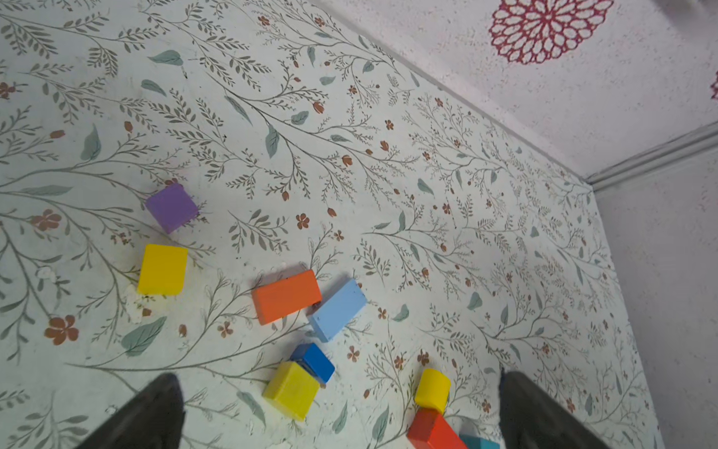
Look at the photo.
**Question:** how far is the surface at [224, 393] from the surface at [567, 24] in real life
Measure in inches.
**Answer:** 26.5 in

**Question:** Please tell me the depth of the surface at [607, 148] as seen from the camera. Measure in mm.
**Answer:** 779 mm

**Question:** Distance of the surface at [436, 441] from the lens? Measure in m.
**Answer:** 0.336 m

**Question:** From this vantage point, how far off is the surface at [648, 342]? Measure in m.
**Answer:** 0.724 m

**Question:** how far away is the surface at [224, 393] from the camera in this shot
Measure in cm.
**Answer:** 27.4 cm

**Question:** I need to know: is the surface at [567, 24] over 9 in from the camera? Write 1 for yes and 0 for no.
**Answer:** 1

